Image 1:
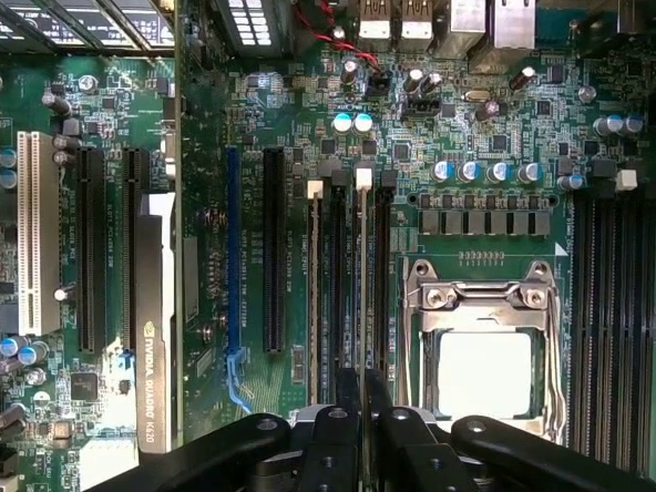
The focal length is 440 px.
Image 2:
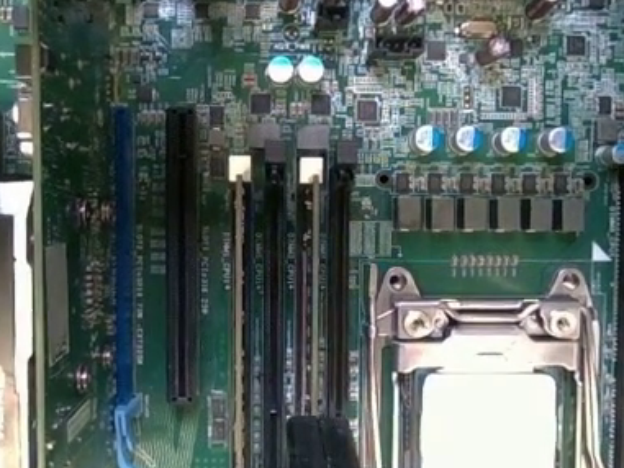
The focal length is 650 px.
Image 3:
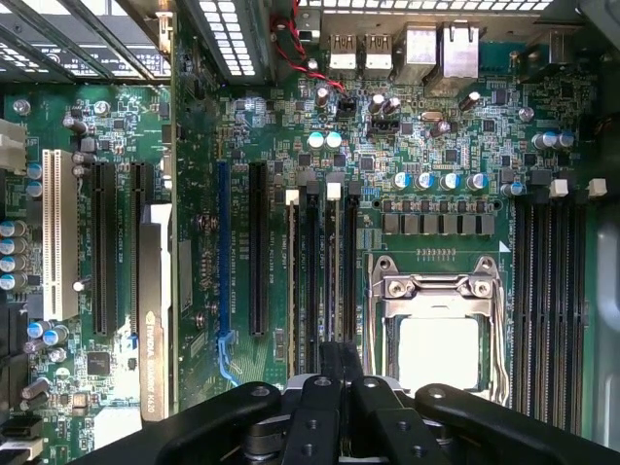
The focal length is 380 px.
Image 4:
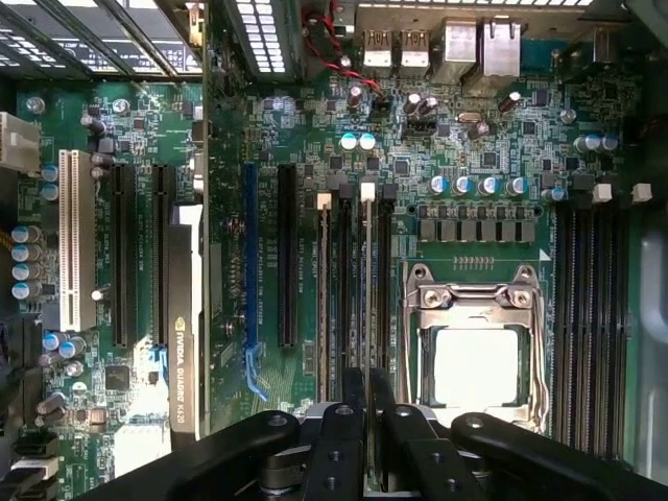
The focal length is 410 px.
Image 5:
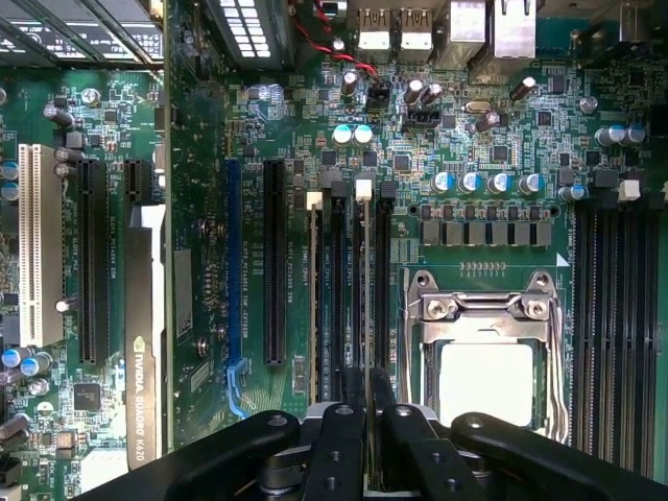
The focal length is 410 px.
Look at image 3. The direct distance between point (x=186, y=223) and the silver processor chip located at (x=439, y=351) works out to 0.144 m.
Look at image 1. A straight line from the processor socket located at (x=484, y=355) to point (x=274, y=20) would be 0.165 m long.
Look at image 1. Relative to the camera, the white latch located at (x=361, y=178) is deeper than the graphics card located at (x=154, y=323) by 0.052 m.
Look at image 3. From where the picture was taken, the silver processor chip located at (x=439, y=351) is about 0.201 m away.
